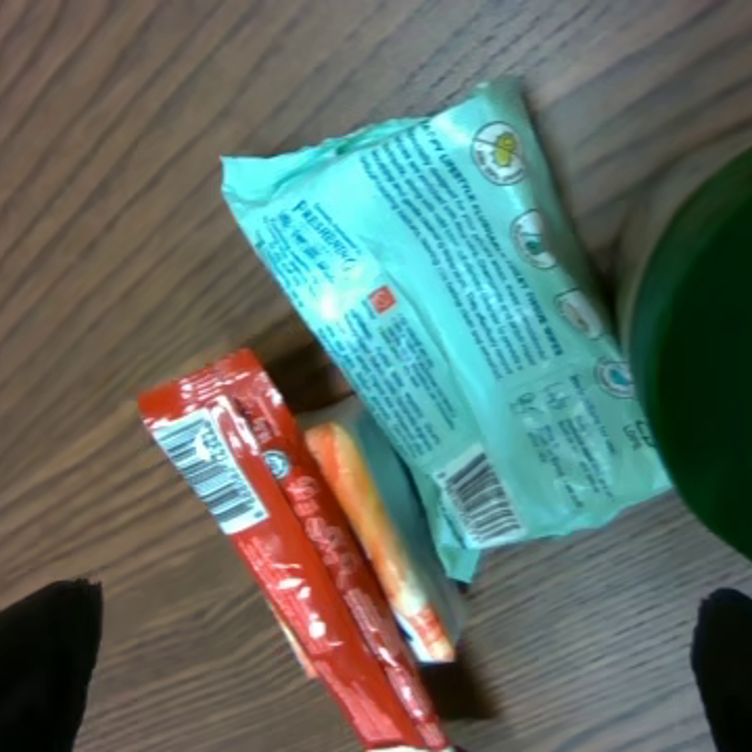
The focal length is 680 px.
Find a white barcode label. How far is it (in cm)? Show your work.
Pixel: (189, 439)
Edges: (179, 422), (243, 530)
Size in pixels = √((243 − 179)² + (530 − 422)²) = 126 px
Actual size ≈ 3.2 cm
Depth = focal length × actual size ÷ size in pixels = 680 × 3.2 ÷ 126 = 17.3 cm
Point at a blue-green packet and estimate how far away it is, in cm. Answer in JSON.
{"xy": [402, 220], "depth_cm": 14.9}
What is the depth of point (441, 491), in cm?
17.6
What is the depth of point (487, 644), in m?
0.211
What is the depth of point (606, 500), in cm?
16.8
